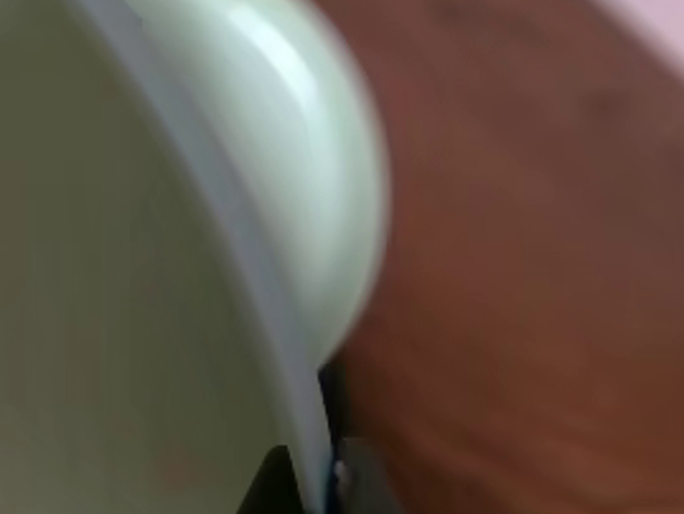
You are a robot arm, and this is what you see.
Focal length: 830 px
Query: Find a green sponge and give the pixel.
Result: The camera can't see the green sponge from here.
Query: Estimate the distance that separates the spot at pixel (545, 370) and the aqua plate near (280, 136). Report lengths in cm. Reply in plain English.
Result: Straight-line distance, the spot at pixel (545, 370) to the aqua plate near (280, 136): 18.7 cm.
